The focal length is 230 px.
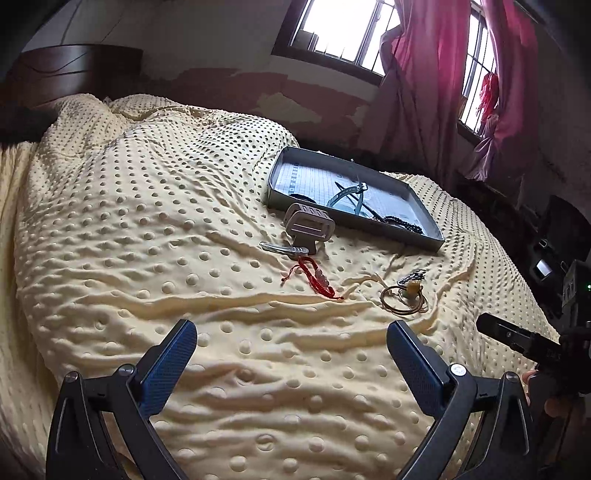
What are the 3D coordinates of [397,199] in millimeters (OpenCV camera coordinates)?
(267, -147, 519)

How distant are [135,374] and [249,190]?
0.330 metres

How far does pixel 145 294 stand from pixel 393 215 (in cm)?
46.3

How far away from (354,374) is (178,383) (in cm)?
12.3

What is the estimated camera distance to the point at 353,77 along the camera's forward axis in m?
0.951

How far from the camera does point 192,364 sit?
120mm

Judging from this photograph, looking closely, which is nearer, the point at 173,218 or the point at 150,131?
the point at 173,218

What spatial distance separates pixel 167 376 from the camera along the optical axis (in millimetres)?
74

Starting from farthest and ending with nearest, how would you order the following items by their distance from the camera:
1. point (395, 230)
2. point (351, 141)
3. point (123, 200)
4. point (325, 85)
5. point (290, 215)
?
point (351, 141), point (325, 85), point (395, 230), point (290, 215), point (123, 200)

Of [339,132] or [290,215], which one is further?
[339,132]

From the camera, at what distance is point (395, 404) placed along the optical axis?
0.415 ft

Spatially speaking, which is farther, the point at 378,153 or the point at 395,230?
the point at 378,153

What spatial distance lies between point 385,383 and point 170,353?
5.90 inches

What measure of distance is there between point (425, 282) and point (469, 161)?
56.24 inches

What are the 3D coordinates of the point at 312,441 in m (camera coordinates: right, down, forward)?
(0.013, 0.112, 0.104)

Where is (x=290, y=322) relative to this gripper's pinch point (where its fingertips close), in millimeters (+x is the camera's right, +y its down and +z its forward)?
(-1, 17, 47)

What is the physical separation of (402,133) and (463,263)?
1064 mm

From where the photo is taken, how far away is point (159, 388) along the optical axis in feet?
0.217

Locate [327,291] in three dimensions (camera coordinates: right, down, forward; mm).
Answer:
(33, 32, 210)

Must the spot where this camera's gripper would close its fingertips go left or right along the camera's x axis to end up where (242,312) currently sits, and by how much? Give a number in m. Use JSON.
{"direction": "left", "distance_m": 0.038}

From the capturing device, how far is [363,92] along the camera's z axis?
3.283 ft

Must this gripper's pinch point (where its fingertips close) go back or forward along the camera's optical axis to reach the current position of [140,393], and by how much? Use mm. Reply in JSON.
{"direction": "back", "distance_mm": 75}

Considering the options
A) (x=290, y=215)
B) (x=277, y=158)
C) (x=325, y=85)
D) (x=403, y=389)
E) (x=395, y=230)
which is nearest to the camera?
(x=403, y=389)

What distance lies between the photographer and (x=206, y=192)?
267 mm

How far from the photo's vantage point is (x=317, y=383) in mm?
132

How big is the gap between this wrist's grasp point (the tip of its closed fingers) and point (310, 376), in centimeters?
5.0

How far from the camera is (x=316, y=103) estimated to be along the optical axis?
106.7 cm
